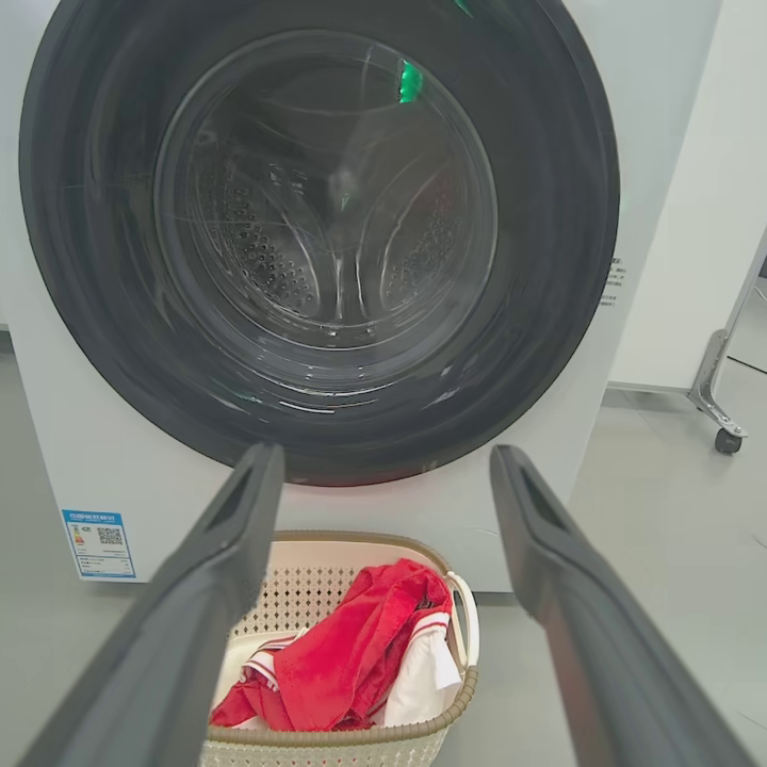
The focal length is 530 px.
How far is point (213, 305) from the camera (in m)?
0.48
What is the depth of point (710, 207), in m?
0.97
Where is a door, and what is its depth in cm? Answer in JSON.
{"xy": [322, 234], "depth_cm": 48.3}
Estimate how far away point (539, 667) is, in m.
0.58
